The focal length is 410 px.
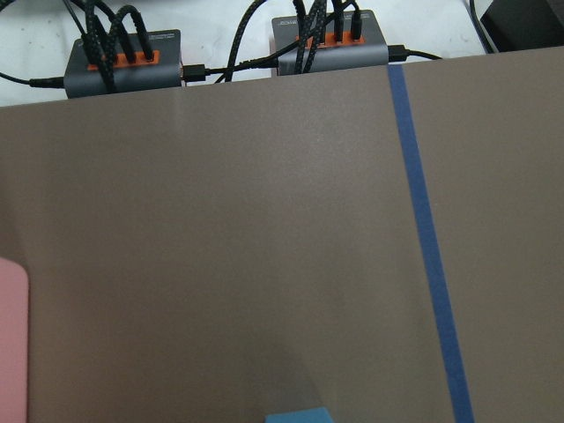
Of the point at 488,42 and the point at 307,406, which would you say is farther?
the point at 488,42

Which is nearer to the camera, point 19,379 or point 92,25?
point 19,379

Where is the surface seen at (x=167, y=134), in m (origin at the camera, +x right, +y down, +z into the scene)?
(-0.068, -0.045, 0.242)

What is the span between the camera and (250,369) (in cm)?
21.1

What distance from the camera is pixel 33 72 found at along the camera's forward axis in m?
0.365

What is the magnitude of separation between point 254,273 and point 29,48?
12.59 inches

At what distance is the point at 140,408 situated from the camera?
8.04 inches

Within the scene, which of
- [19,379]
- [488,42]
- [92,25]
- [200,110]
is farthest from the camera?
[488,42]

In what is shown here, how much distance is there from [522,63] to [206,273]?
0.240 m

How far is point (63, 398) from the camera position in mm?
204

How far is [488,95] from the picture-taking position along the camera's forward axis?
0.257 meters

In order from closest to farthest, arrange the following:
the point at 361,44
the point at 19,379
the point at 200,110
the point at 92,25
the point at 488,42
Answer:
the point at 19,379 < the point at 200,110 < the point at 92,25 < the point at 361,44 < the point at 488,42

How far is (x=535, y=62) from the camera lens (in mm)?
265

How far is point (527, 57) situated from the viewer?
0.265 meters

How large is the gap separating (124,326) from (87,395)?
0.121 ft

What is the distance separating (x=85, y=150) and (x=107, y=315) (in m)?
0.096

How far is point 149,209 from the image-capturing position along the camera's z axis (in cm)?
23.0

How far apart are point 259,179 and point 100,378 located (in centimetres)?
13.4

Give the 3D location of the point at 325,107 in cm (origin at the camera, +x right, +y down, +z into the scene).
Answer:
(2.6, -6.3, 25.1)

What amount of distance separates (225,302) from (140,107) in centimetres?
12.7

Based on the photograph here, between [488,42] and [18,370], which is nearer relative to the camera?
[18,370]

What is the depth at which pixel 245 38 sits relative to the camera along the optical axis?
382 millimetres

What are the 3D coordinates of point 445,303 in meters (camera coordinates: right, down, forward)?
(0.089, 0.051, 0.224)
